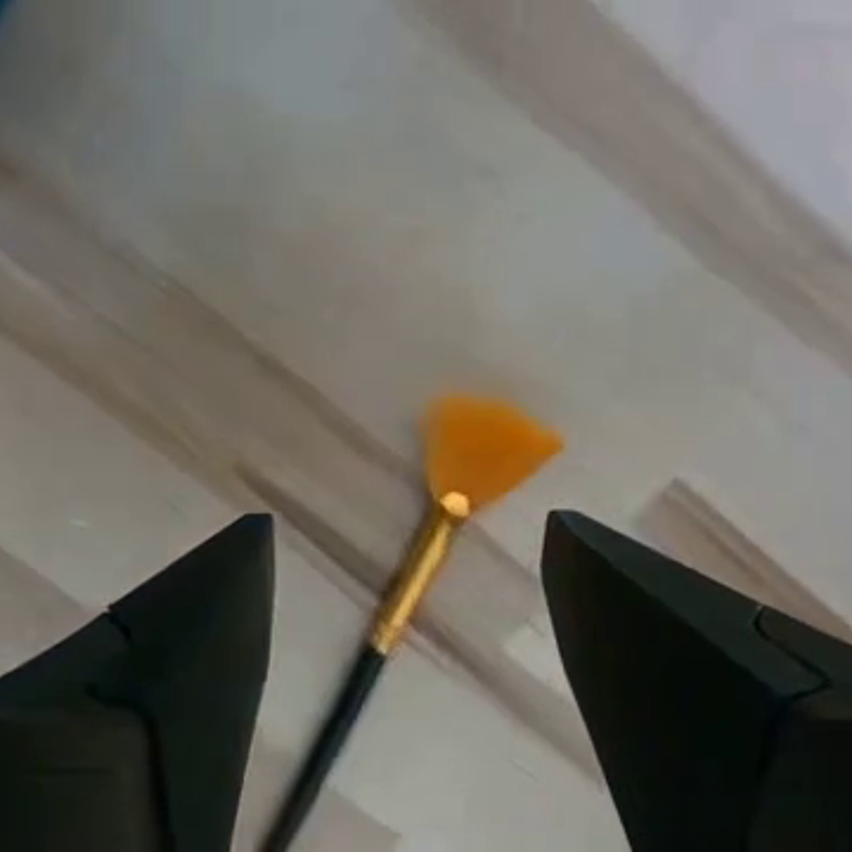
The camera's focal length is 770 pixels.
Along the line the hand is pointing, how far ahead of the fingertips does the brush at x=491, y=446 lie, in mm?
About 25 millimeters.

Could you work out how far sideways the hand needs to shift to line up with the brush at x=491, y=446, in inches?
About 0.5 inches right.

